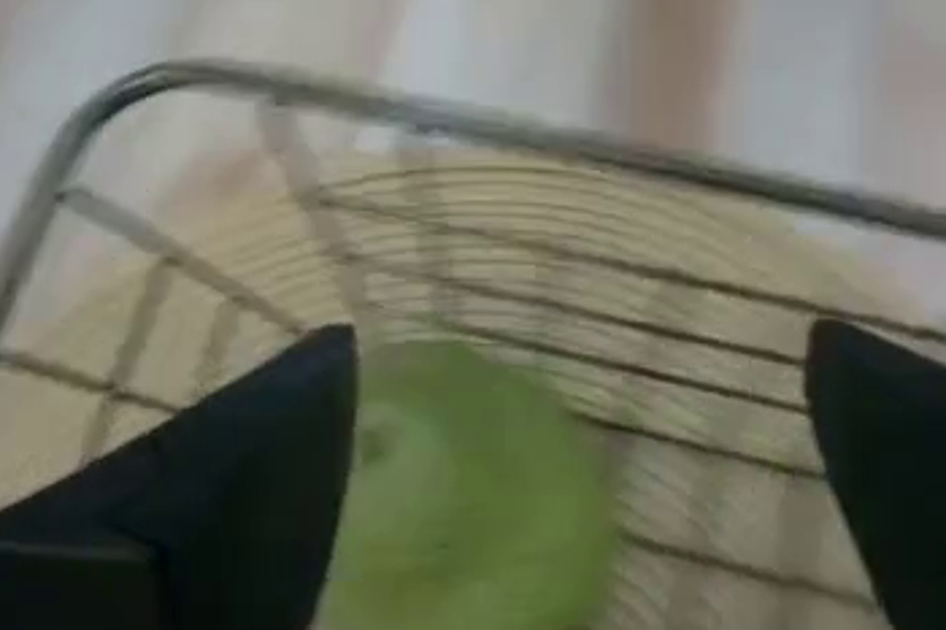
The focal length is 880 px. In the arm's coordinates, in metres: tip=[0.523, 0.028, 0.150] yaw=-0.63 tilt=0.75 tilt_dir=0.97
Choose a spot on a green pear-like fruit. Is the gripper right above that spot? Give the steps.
Green pear-like fruit: at (450, 512)
Spot straight below the gripper: (561, 461)
Error right in the picture ~ -0.023 m
Error up in the picture ~ -0.011 m
Picture right, in the arm's axes = (cos(yaw), sin(yaw)) = (cos(-0.63), sin(-0.63)) = (0.808, -0.589)
Picture up, in the arm's axes = (-sin(yaw), cos(yaw)) = (0.589, 0.808)
Move = error right * picture right + error up * picture up = -0.023 * (0.808, -0.589) + (-0.011) * (0.589, 0.808) = (-0.025, 0.005) m
Target = tip + move = (0.523, 0.028) + (-0.025, 0.005) = (0.498, 0.033) m
Length of the move = sqrt((-0.025)**2 + 0.005**2) = 0.025 m
Lined up (within 0.02 m)? 0.025 >= 0.02, so no
